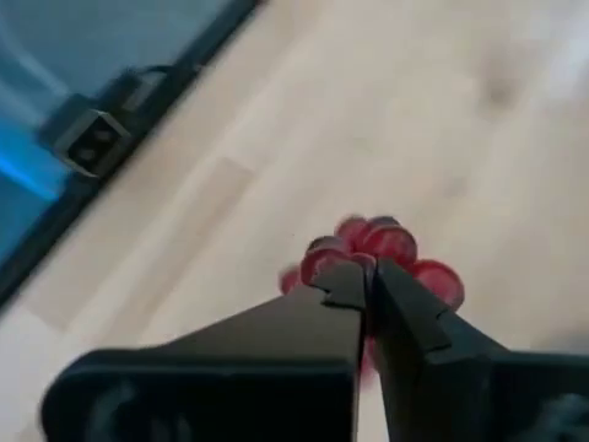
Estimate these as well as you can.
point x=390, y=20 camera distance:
36 cm
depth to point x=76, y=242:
32 cm
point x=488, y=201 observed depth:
30 cm
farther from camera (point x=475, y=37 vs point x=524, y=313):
point x=475, y=37
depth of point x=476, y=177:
31 cm
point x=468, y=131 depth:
32 cm
